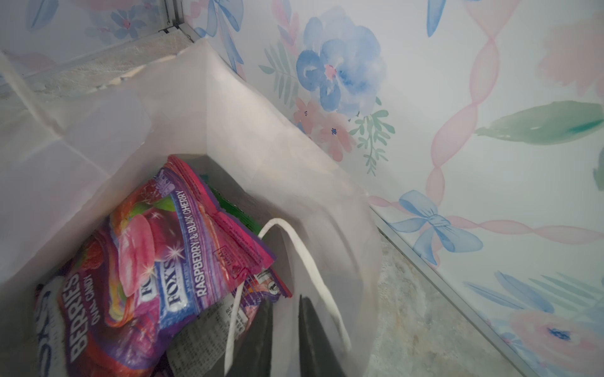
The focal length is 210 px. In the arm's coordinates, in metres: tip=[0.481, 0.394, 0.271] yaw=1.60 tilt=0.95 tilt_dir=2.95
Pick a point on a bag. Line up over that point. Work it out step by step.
Bag: at (261, 157)
Where the gripper would land: (283, 309)
Error right in the image: about -0.009 m
Error up in the image: about 0.089 m
Image right, in the arm's axes = (cos(yaw), sin(yaw)) = (cos(1.60), sin(1.60)) = (-0.029, 1.000)
Image up, in the arm's axes = (-sin(yaw), cos(yaw)) = (-1.000, -0.029)
Move = error right * image right + error up * image up = -0.009 * (-0.029, 1.000) + 0.089 * (-1.000, -0.029) = (-0.089, -0.012) m
New position = tip + move = (0.481, 0.394) + (-0.089, -0.012) = (0.392, 0.382) m
Length of the move = sqrt((-0.089)^2 + (-0.012)^2) = 0.090 m
Lined up to begin with (within 0.02 m)? 0.090 >= 0.02, so no
